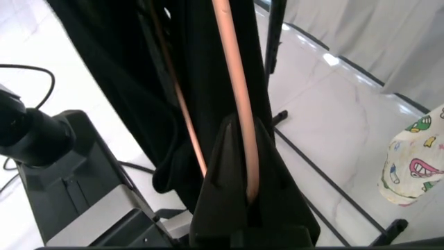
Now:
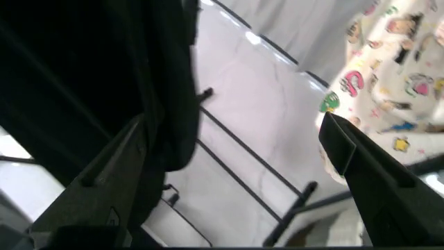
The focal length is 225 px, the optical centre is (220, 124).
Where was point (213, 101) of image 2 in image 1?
[287, 124]
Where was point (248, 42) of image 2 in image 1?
[326, 63]
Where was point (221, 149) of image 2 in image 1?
[294, 171]
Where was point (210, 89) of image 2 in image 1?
[285, 112]
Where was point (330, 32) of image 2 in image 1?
[427, 51]
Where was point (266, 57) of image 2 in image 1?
[346, 79]
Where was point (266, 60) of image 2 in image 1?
[345, 82]
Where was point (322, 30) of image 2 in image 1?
[415, 49]
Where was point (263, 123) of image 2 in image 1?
[340, 148]
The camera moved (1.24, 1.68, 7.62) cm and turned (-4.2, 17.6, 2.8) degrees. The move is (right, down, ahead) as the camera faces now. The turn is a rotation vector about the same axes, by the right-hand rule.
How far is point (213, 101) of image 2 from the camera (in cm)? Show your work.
Same point in image 1: (287, 124)
Lens distortion: small
Corrected for the turn = (287, 124) rotated by (4.2, -17.6, -2.8) degrees = (216, 106)
Shift in y = 106 - 101 = 5 px, too small to triangulate
Estimated depth ≈ 125.4 cm
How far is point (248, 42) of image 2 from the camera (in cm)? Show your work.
Same point in image 1: (326, 63)
Lens distortion: small
Corrected for the turn = (326, 63) rotated by (4.2, -17.6, -2.8) degrees = (248, 48)
Shift in y = 48 - 42 = 6 px, too small to triangulate
Estimated depth ≈ 151.3 cm
